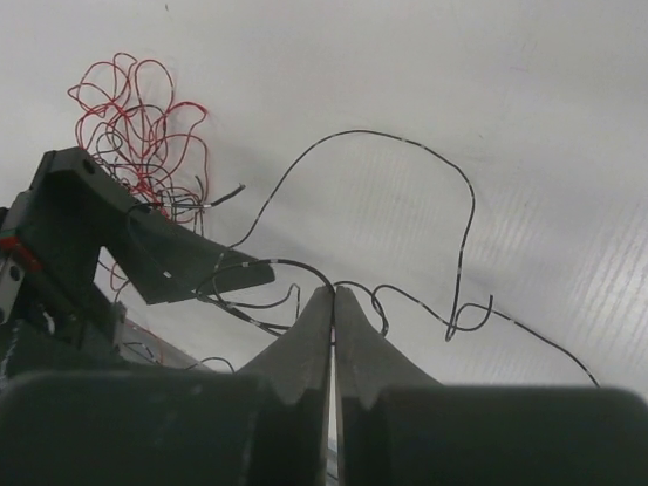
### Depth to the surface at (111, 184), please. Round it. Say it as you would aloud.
twenty-three centimetres

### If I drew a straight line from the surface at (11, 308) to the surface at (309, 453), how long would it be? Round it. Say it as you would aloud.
seventeen centimetres

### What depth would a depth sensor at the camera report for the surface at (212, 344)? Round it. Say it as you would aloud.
thirty-seven centimetres

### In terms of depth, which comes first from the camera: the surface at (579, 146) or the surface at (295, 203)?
the surface at (579, 146)

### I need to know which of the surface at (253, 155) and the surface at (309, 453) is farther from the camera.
the surface at (253, 155)

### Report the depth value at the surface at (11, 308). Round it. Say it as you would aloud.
eighteen centimetres

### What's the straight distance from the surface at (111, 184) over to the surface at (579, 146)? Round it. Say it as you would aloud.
twenty-five centimetres

